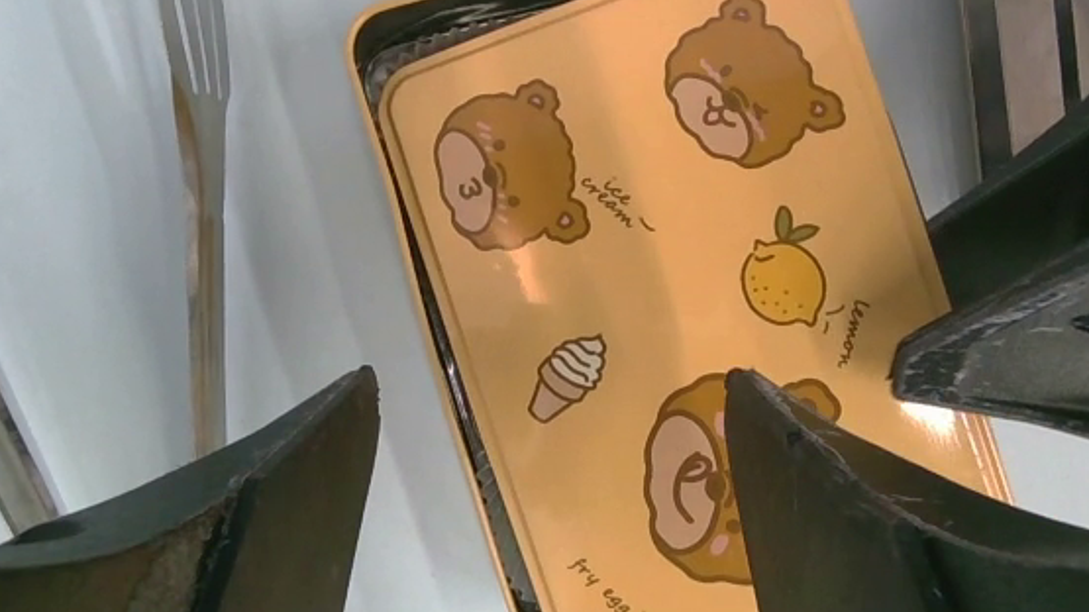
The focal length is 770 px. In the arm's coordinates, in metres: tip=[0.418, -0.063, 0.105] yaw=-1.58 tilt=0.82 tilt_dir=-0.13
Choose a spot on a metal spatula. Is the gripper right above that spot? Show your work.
Metal spatula: pixel (189, 59)
Spot straight below the gripper: (532, 364)
Gap right in the image ~ -0.094 m
Gap up in the image ~ 0.083 m
Image right, in the arm's axes = (cos(yaw), sin(yaw)) = (cos(-1.58), sin(-1.58)) = (-0.009, -1.000)
Image up, in the arm's axes = (-sin(yaw), cos(yaw)) = (1.000, -0.009)
Move = gap right * image right + gap up * image up = -0.094 * (-0.009, -1.000) + 0.083 * (1.000, -0.009) = (0.084, 0.093) m
New position = tip + move = (0.418, -0.063) + (0.084, 0.093) = (0.502, 0.030) m
Length of the move = sqrt(0.084**2 + 0.093**2) = 0.125 m
Lined up (within 0.02 m)? 0.125 >= 0.02, so no
